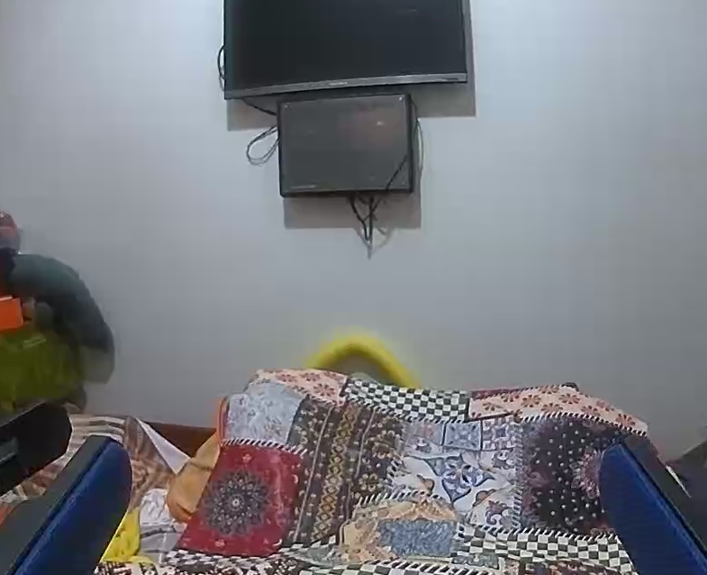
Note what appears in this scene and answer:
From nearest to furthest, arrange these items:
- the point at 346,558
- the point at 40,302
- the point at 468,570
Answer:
the point at 468,570
the point at 346,558
the point at 40,302

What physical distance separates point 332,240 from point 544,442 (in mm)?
968

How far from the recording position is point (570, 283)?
5.082 ft

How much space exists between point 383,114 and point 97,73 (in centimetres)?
104.4

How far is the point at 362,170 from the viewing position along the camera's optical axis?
5.046ft

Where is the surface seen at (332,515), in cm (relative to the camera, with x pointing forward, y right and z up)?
(77.5, -3.1, -33.7)

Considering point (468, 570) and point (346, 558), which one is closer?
point (468, 570)

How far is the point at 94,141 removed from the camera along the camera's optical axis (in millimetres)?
1755

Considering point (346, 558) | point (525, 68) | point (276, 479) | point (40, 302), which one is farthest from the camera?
point (40, 302)

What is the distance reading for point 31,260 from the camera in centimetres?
162.0

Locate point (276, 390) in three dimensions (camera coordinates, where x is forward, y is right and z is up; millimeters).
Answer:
(958, -134, -180)

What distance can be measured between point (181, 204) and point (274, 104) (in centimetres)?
44.0

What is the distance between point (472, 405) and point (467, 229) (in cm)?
69.8

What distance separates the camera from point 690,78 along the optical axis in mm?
1364

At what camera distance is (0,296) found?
1.493 metres

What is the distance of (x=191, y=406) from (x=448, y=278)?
0.982 metres

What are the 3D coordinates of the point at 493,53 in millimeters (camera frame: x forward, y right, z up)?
(1475, 402, 675)

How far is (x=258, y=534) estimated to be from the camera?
0.749 metres

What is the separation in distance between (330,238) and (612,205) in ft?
2.773

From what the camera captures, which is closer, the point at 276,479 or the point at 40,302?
the point at 276,479

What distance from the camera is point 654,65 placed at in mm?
1382

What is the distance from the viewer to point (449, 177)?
1.565m

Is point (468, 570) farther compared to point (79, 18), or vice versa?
point (79, 18)
